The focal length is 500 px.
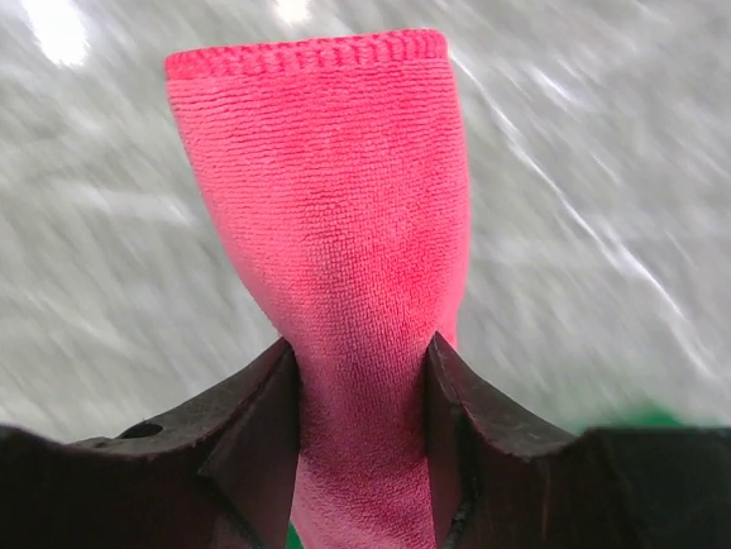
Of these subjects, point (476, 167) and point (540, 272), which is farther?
point (540, 272)

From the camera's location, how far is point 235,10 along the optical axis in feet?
0.788

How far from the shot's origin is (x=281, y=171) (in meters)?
0.104

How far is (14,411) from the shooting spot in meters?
0.279

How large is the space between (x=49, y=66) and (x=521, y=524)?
27.1cm

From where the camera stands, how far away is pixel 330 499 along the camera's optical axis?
133mm

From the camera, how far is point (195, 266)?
0.902 feet

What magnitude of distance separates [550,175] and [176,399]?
26.5 cm

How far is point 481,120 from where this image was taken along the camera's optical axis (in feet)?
0.934

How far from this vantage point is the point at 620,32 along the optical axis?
28.6 cm

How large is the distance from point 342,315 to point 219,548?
5.5cm

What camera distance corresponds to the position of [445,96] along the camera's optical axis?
0.369ft

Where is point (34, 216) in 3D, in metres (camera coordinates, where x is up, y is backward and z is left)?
(0.029, -0.250, 0.164)

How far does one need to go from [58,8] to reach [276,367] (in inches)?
8.50

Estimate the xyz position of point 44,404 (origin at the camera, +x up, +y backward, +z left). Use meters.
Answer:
(-0.073, -0.281, 0.179)

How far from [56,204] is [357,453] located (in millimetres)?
211

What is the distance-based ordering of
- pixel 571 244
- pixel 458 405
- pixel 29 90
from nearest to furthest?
pixel 458 405, pixel 29 90, pixel 571 244

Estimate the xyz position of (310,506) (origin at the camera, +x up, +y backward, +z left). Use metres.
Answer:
(-0.064, -0.136, 0.015)

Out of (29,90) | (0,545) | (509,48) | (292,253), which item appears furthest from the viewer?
(509,48)

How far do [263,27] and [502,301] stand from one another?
21.5 centimetres

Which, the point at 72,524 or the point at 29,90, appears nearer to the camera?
the point at 72,524

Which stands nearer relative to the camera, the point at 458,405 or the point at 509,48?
the point at 458,405

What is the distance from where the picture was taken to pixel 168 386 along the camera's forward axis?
0.965ft
